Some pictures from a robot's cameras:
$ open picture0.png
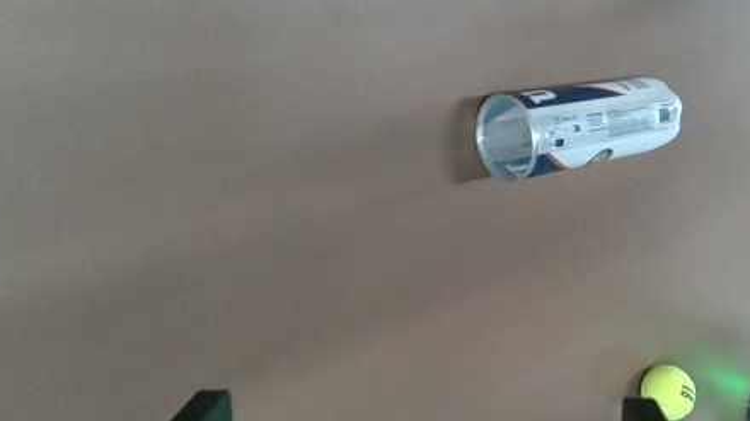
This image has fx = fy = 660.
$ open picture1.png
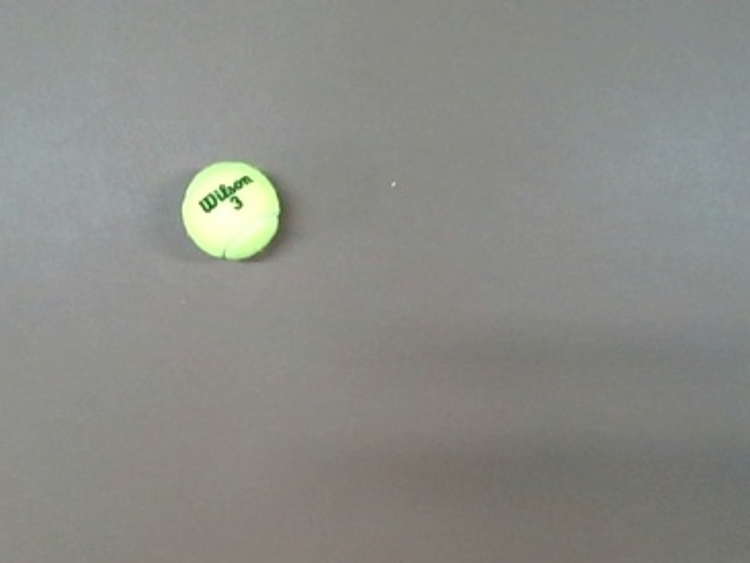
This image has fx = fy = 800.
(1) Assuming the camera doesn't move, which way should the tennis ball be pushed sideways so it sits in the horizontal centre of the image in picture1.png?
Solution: right
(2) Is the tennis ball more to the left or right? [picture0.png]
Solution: right
